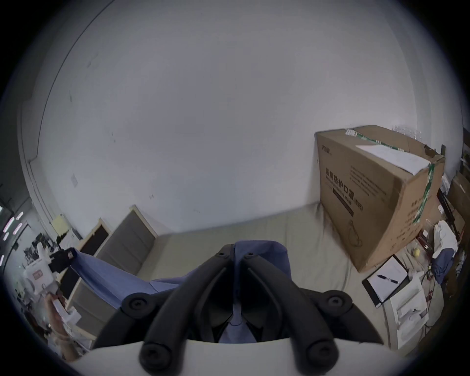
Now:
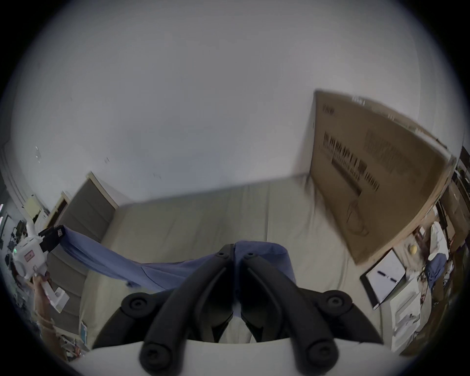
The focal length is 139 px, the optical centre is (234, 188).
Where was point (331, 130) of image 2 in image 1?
[329, 166]
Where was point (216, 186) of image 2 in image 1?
[244, 218]
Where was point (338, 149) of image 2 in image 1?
[336, 181]
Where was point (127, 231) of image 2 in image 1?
[169, 255]
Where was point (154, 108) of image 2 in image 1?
[193, 160]
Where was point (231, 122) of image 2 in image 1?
[253, 169]
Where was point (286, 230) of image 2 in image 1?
[300, 249]
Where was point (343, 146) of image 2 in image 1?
[338, 178]
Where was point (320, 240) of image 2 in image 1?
[327, 254]
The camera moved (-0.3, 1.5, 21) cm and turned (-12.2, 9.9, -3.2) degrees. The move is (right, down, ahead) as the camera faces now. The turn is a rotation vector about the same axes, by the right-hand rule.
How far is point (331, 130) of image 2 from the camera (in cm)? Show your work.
In image 1: (329, 166)
Lens distortion: too large to triangulate
Estimated depth: about 46.7 cm
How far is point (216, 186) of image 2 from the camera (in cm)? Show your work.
In image 1: (244, 218)
Lens distortion: small
Without the rotation = (244, 218) rotated by (12.2, -9.9, 3.2) degrees = (219, 188)
Parallax in x = 219 - 216 = 3 px, too small to triangulate
Estimated depth: about 82.7 cm
